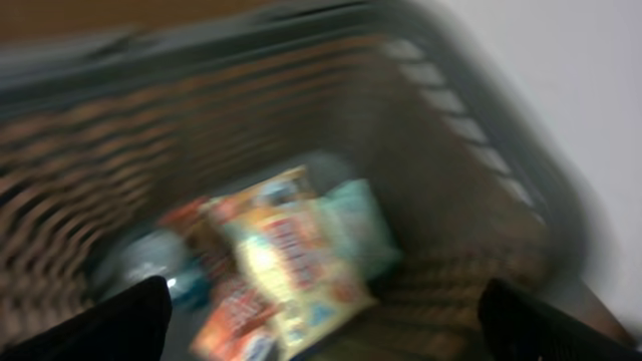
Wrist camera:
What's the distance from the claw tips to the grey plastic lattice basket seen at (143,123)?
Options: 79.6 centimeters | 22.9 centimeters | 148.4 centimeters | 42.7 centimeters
22.9 centimeters
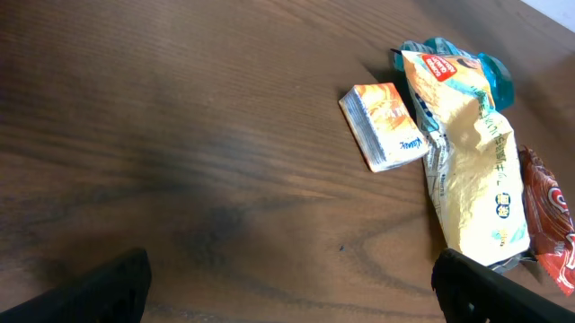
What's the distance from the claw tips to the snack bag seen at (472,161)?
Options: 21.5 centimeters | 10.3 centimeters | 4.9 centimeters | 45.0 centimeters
21.5 centimeters
